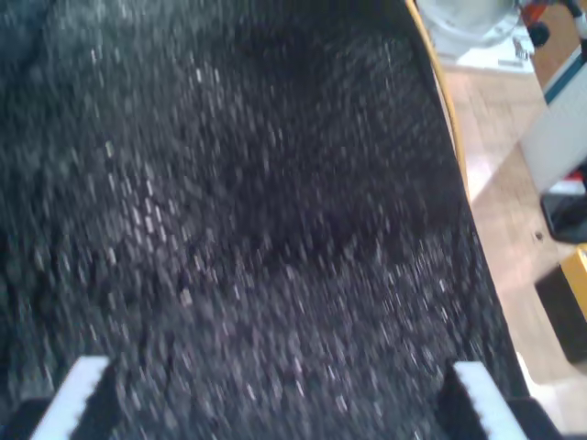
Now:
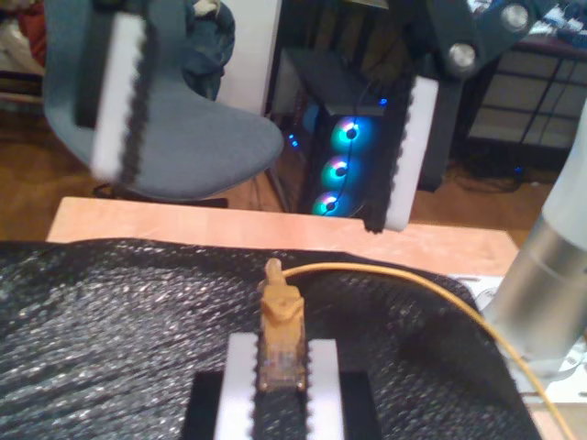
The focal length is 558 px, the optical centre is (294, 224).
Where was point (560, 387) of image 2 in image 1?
[480, 54]
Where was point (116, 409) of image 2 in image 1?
out of view
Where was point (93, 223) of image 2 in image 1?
out of view
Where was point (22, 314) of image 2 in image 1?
out of view
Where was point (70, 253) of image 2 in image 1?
out of view
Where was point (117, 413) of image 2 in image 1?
out of view
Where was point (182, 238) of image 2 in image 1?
out of view
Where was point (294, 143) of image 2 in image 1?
out of view
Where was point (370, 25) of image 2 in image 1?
out of view
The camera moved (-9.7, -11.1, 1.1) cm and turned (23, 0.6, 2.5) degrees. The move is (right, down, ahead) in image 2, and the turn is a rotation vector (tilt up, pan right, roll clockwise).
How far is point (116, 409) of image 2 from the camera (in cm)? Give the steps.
Same point in image 1: out of view, so can't triangulate
Estimated depth ≈ 42.4 cm
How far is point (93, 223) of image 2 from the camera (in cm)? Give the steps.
Same point in image 1: out of view, so can't triangulate
Estimated depth ≈ 69.6 cm
